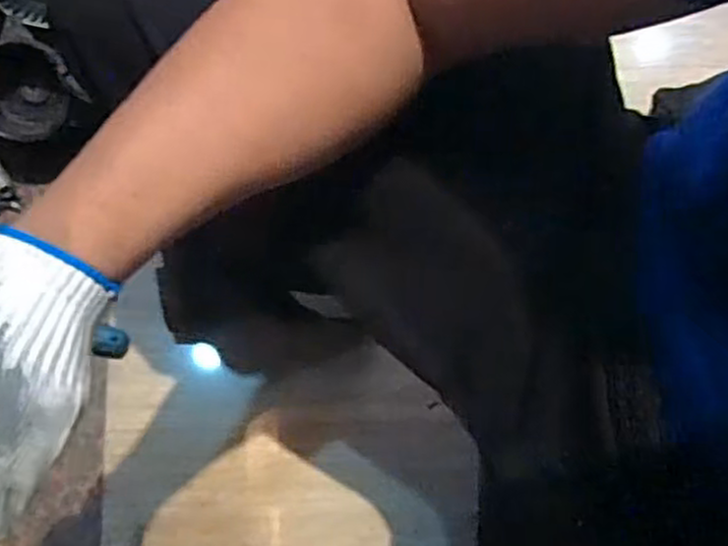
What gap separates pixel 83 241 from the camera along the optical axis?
291 mm

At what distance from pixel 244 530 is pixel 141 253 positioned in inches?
19.70

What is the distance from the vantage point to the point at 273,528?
0.74 m

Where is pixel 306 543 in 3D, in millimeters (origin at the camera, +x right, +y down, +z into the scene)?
(-57, 262, 739)

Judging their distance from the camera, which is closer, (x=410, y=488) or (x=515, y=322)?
(x=515, y=322)

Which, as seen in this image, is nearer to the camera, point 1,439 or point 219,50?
point 1,439

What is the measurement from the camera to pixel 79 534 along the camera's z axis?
713 millimetres

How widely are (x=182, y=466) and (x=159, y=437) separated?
3.8 cm

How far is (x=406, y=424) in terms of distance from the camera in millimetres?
782

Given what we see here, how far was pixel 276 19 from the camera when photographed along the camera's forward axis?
32.3cm

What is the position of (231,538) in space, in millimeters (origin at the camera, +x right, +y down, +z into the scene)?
(-129, 256, 730)

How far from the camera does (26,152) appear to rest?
0.79 m

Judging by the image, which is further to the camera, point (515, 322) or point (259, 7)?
point (515, 322)

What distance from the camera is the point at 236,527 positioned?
0.73m

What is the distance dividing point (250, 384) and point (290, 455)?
8.1cm

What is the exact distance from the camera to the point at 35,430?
0.888 ft

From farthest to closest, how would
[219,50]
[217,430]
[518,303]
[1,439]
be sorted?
[217,430] → [518,303] → [219,50] → [1,439]

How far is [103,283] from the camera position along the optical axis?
0.30m

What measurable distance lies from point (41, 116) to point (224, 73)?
21.52 inches

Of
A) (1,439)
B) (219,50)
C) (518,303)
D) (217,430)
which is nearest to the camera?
(1,439)

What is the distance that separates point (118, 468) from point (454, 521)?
1.101 ft

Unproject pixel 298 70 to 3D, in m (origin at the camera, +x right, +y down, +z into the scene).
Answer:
(-0.029, -0.088, 0.320)

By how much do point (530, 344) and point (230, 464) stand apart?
403 millimetres
